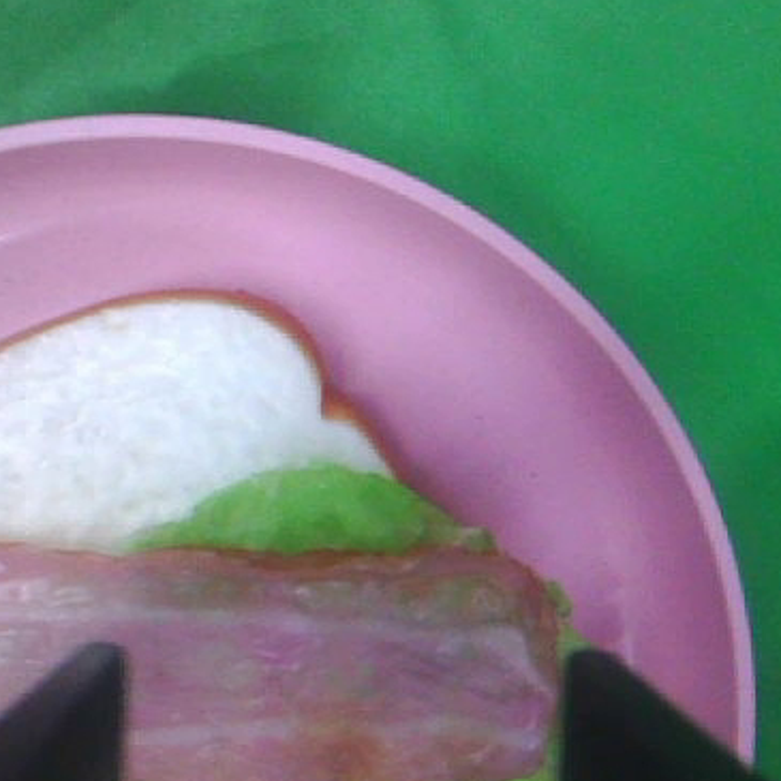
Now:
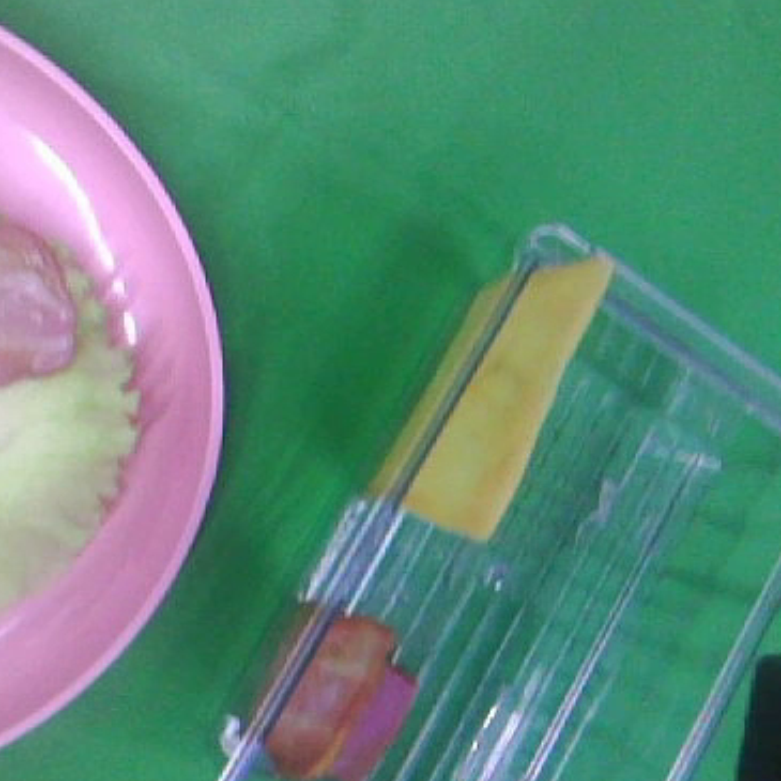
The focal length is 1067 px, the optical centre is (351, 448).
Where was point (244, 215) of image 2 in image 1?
[762, 548]
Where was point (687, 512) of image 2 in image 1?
out of view
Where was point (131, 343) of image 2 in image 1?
hidden
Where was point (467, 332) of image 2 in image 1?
out of view
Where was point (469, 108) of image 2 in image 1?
out of view
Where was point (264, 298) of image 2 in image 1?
[761, 666]
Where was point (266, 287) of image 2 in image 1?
[767, 652]
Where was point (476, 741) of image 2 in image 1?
out of view
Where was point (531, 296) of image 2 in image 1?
out of view
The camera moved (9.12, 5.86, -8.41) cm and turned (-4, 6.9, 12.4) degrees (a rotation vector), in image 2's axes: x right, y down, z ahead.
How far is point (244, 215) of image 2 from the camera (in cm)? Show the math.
Same point in image 1: (762, 548)
Lens distortion: small
Corrected for the turn = (762, 548) rotated by (4, -6.9, -12.4) degrees = (624, 398)
Disparity in x = 624 - 244 = 380 px
Pixels from centre = 624 - 351 = 273 px
Depth = (focal length * move right - pixels from centre * move ahead) / disparity = (1067 * 9.12 - 273 * (-8.41)) / 380 = (9731.04 - (-2295.93)) / 380 = 12026.97 / 380 = 31.6 cm
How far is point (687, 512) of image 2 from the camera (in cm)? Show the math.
Same point in image 1: out of view, so can't triangulate
Depth ≈ 38.1 cm
